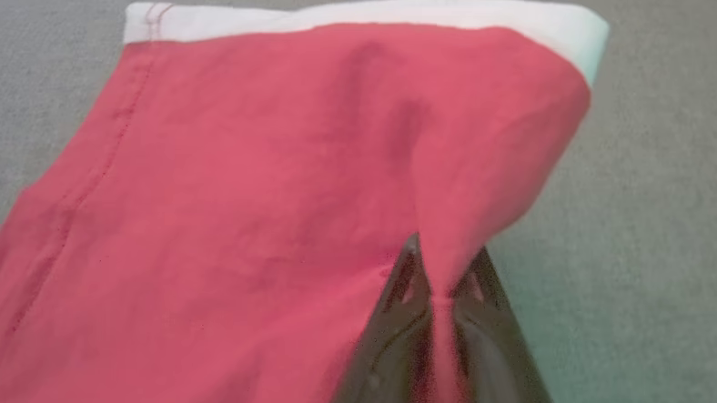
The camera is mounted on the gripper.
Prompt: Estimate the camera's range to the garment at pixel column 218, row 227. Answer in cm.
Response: 16.2 cm

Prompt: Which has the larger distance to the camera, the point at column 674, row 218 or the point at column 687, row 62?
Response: The point at column 687, row 62

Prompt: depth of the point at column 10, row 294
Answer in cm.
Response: 17.7 cm

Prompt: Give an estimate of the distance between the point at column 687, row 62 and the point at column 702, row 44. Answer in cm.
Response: 2.7 cm

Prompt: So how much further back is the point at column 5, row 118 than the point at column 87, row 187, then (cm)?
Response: 5.3 cm

